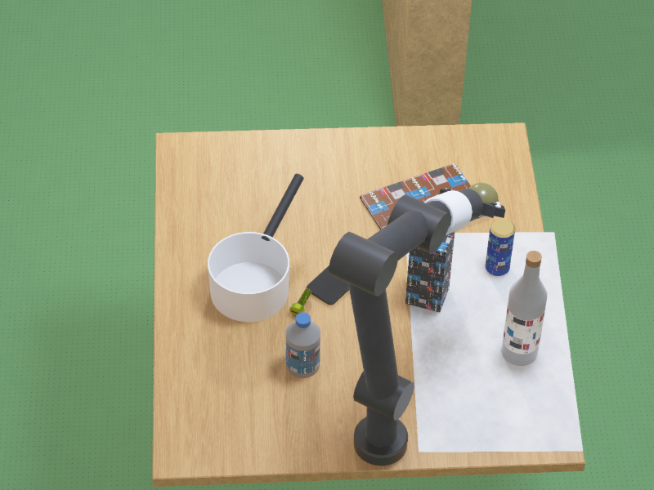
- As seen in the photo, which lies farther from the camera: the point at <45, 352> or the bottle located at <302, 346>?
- the point at <45, 352>
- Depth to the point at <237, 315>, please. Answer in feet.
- ~12.5 feet
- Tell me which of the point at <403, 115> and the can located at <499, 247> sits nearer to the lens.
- the can located at <499, 247>
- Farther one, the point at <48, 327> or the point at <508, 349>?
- the point at <48, 327>
